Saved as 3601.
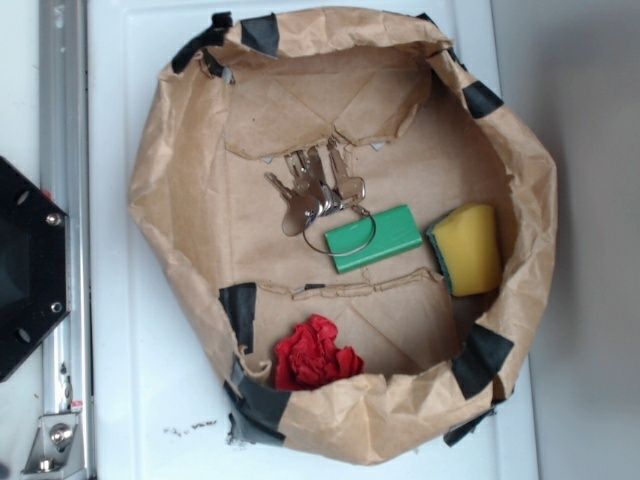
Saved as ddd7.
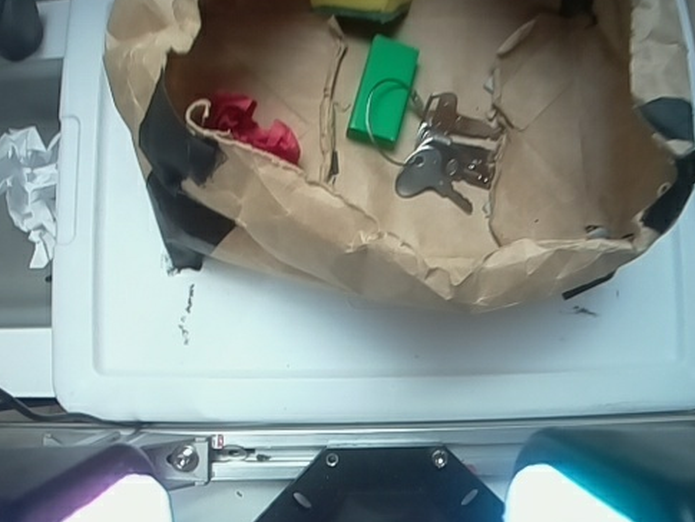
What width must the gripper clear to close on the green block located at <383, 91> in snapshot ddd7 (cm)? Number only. 3.0
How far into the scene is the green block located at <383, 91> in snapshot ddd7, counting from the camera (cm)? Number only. 27.6
